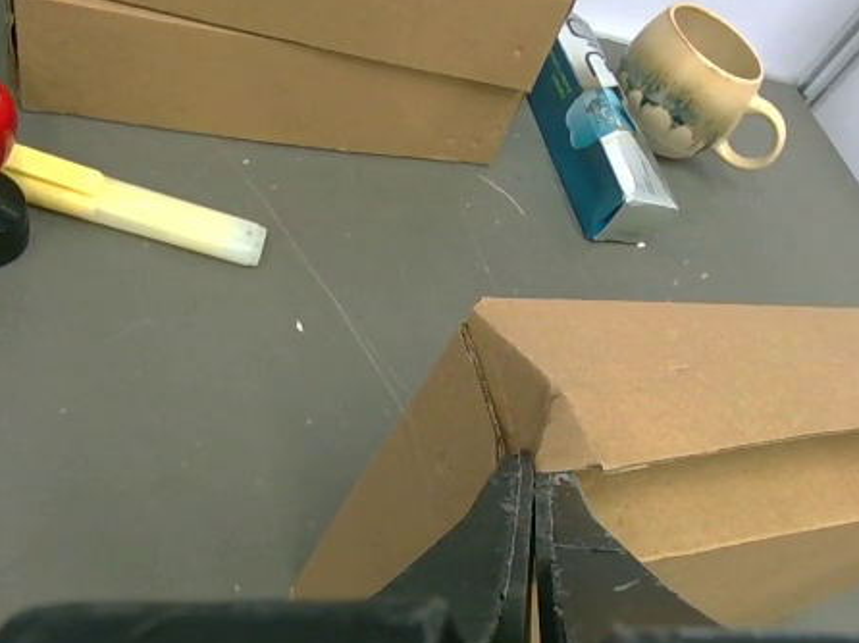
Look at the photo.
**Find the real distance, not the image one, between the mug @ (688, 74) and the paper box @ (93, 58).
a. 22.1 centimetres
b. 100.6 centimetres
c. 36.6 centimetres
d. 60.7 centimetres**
c. 36.6 centimetres

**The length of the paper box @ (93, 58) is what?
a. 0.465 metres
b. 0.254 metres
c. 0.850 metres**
b. 0.254 metres

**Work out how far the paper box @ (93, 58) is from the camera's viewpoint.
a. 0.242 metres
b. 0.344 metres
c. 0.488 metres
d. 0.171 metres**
b. 0.344 metres

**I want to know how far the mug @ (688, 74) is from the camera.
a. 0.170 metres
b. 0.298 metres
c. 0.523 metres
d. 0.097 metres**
c. 0.523 metres

